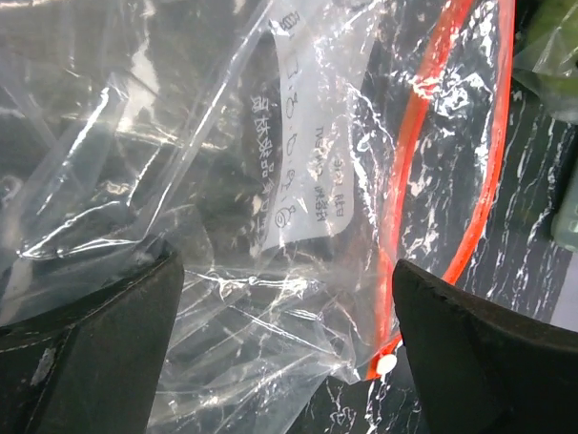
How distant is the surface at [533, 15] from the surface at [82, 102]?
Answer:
314 mm
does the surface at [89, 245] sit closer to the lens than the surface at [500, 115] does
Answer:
yes
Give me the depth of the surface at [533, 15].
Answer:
275 mm
